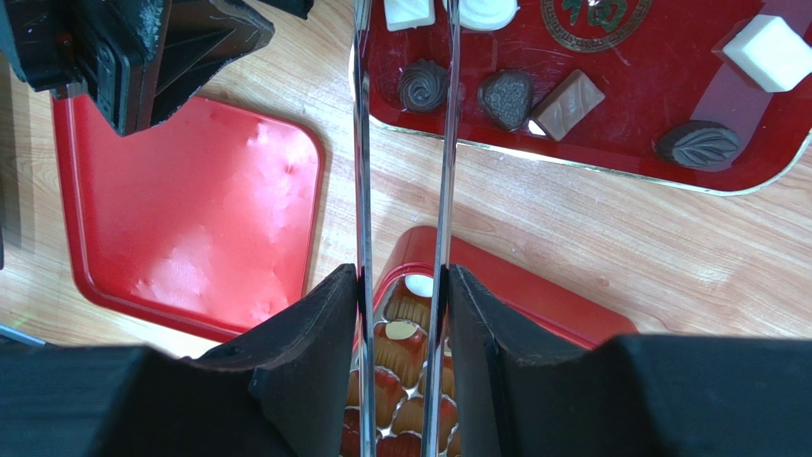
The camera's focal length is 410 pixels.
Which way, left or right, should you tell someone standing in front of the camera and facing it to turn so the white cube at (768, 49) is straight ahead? left
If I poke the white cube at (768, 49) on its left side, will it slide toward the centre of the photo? no
